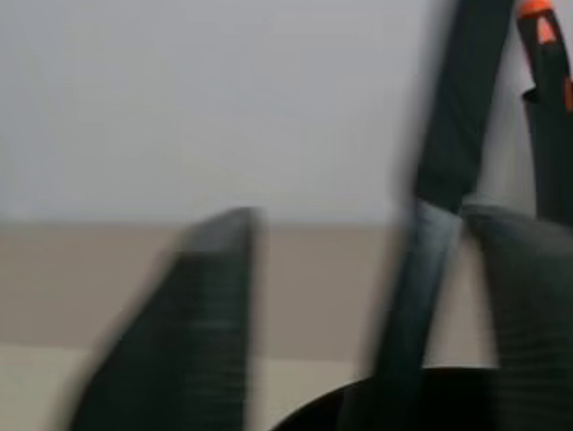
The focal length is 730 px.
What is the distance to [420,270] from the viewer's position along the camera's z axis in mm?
120

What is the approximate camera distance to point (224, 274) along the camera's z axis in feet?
0.268

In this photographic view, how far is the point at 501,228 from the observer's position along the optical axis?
0.096 metres

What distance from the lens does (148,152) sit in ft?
1.916

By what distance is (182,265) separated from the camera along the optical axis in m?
0.083

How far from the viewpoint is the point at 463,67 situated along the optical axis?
12.3 cm

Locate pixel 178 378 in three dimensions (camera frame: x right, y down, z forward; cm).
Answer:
(-1.0, 1.5, 7.0)

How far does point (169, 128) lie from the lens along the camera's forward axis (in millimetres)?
572

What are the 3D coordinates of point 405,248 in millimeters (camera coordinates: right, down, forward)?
(20, 5, 121)

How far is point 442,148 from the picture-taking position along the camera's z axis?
4.68 inches

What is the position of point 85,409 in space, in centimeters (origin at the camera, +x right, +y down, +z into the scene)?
(-1.9, 1.8, 7.0)

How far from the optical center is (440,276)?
0.393 ft
